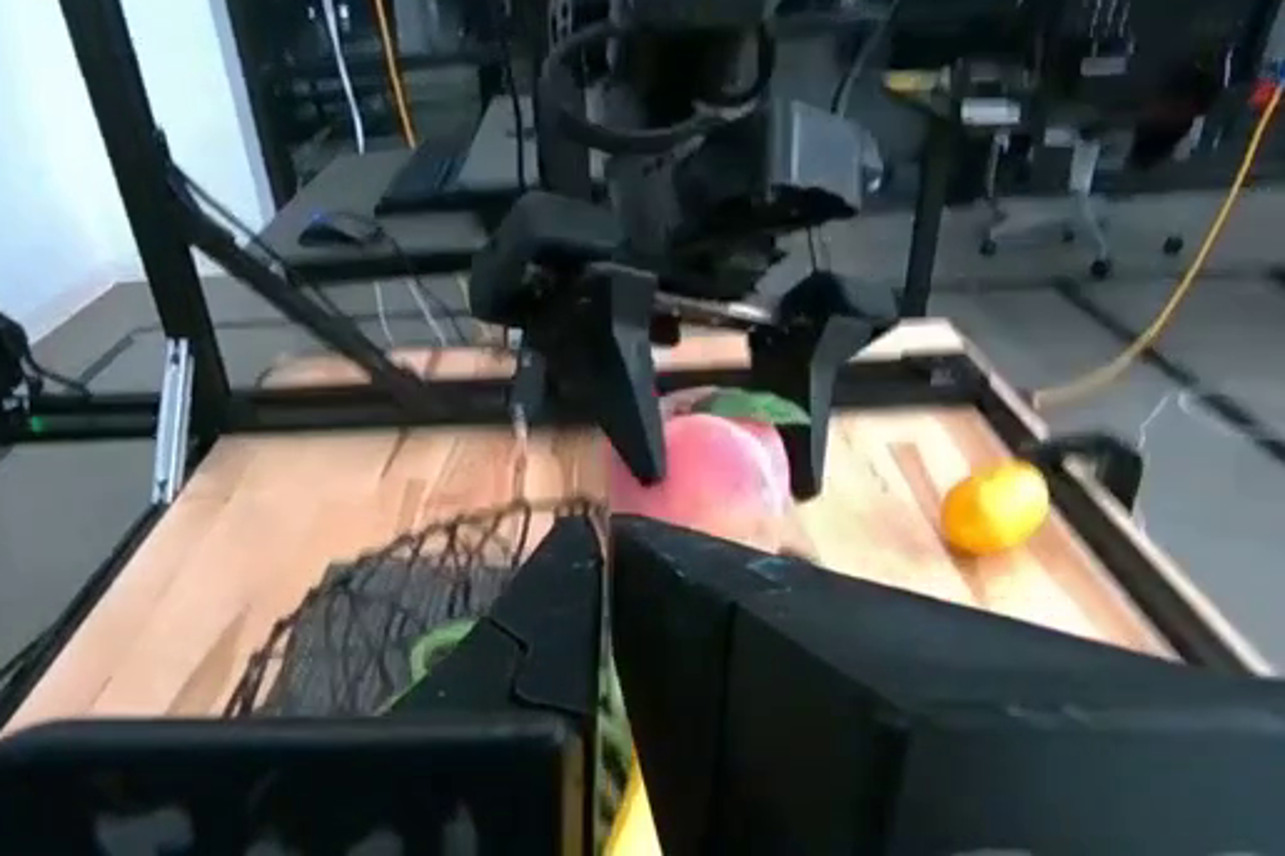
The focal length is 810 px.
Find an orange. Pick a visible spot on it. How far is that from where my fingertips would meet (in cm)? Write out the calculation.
Where the fingertips would meet: pixel (606, 544), depth ≈ 10.9 cm
Orange: pixel (994, 507), depth ≈ 55.0 cm
Ahead = object depth − fingertip depth = 55.0 − 10.9 = 44.1 cm
Right of the fingertips ≈ 30.9 cm
Down from the fingertips ≈ 5.1 cm
Straight-line distance = √(ahead² + right² + down²) = √(44.1² + 30.9² + 5.1²) = 54.1 cm
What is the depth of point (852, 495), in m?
0.64
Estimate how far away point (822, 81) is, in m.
3.49
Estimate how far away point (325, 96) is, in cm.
364.5
